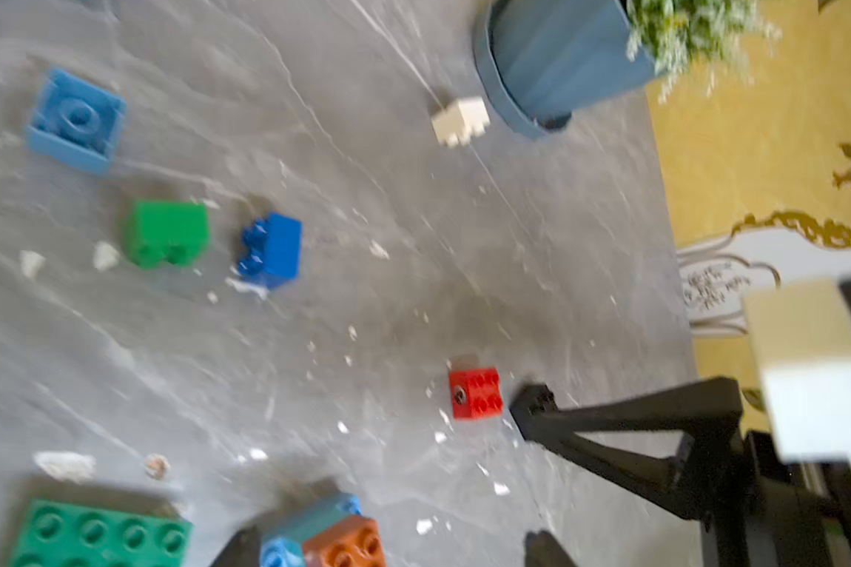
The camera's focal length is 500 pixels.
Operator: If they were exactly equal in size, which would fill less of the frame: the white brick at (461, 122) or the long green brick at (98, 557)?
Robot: The white brick.
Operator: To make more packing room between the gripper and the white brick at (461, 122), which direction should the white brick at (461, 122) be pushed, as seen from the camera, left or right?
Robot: Right.
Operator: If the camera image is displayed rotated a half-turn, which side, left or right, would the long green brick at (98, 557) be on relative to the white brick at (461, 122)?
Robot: Right.
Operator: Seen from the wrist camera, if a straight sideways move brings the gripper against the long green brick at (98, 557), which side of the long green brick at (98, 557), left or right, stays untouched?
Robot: Left.
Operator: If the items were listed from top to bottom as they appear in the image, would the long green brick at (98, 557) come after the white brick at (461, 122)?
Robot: Yes.
